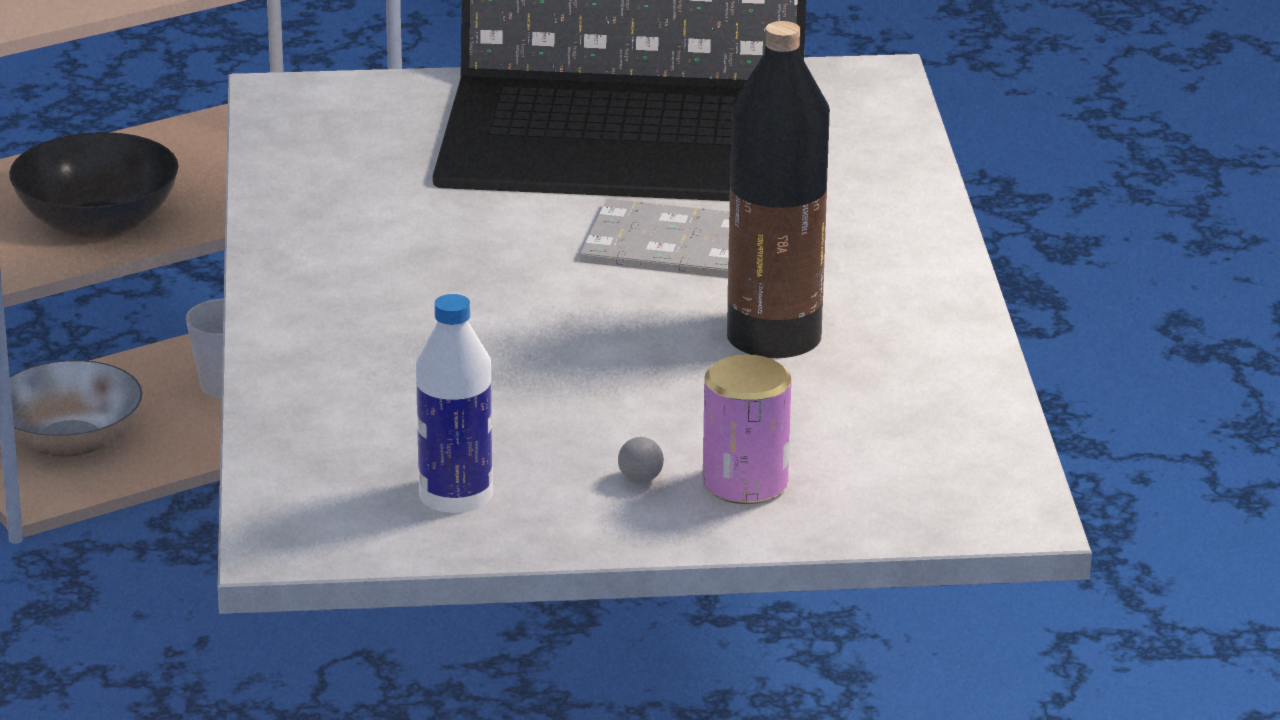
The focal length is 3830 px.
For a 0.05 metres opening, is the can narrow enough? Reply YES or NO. NO
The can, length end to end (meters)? 0.13
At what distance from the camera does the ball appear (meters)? 3.29
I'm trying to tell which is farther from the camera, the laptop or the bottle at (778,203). laptop
